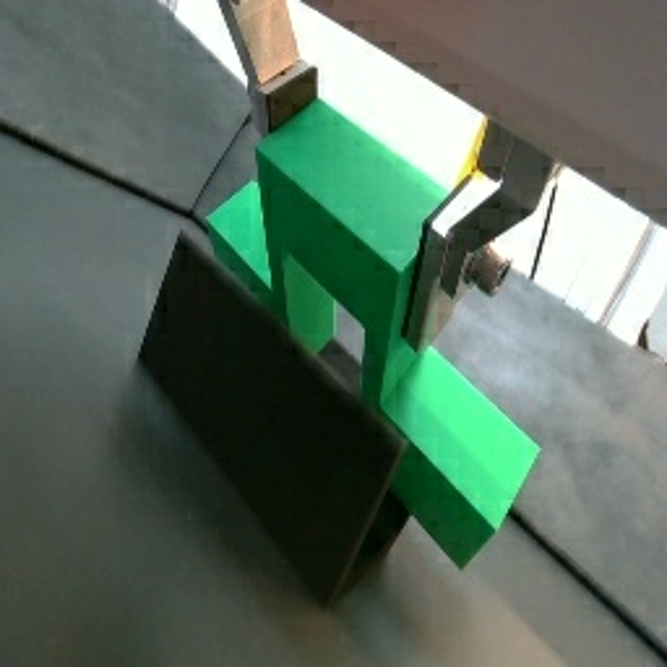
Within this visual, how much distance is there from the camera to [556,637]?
20.7 centimetres

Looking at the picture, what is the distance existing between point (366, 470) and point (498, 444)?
0.10 metres

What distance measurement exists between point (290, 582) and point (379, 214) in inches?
4.18

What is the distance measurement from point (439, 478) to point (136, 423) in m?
0.13

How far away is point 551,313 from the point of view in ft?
1.34

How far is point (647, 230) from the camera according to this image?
448 millimetres

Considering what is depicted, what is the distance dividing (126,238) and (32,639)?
270 mm

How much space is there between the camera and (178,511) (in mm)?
129

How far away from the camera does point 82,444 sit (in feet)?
0.42

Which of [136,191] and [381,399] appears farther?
[136,191]

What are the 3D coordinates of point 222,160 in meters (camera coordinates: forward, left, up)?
(0.570, 0.144, 0.185)

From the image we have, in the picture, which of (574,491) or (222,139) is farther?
(222,139)

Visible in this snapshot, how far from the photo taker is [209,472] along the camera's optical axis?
15.2 centimetres

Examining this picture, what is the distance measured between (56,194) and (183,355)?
20.8 centimetres

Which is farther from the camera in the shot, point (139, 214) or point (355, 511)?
point (139, 214)

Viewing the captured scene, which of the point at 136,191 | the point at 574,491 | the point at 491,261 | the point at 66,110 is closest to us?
the point at 491,261

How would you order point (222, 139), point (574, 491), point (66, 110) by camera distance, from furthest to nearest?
point (222, 139), point (66, 110), point (574, 491)

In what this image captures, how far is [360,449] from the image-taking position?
129 mm

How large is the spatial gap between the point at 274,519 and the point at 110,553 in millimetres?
55

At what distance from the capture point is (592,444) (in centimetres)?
33.7

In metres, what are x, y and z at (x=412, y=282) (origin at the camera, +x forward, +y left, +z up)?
(0.160, -0.034, 0.016)

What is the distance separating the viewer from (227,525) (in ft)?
0.45

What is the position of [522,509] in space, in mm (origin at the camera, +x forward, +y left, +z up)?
(314, -153, -101)
